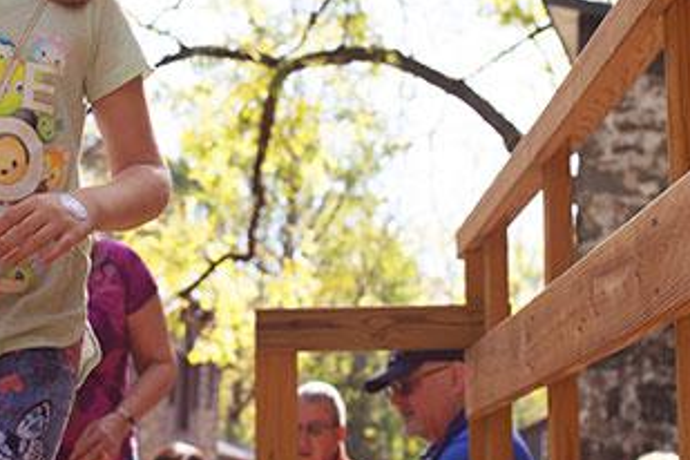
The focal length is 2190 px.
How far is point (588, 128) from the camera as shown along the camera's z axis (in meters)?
3.71

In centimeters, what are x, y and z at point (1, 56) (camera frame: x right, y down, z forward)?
(-50, -25, 319)

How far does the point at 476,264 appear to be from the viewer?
16.9 ft

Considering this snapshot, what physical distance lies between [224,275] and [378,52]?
2641 millimetres

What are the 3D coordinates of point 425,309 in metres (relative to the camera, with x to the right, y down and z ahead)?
(0.18, 0.18, 4.99)

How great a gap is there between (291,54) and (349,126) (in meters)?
2.83

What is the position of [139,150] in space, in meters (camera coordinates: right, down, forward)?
(-0.31, -0.12, 3.35)

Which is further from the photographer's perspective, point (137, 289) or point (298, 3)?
point (298, 3)

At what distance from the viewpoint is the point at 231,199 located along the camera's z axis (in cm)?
2020

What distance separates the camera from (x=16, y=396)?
3092 millimetres

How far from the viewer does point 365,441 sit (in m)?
50.8

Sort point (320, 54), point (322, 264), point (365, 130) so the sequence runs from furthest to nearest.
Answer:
1. point (322, 264)
2. point (365, 130)
3. point (320, 54)

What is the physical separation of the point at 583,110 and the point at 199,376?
3978 centimetres

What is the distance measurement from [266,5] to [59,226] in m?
16.8

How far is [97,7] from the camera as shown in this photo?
3.33m

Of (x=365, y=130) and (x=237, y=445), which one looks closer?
(x=365, y=130)

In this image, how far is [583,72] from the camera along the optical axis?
137 inches

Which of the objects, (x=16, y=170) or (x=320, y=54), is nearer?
(x=16, y=170)

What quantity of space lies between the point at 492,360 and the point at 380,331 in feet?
1.63

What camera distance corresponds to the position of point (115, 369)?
5.07 metres

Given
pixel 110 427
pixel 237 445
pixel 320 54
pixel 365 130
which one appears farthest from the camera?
pixel 237 445

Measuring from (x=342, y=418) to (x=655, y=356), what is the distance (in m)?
7.21

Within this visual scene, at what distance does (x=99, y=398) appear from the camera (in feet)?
16.0
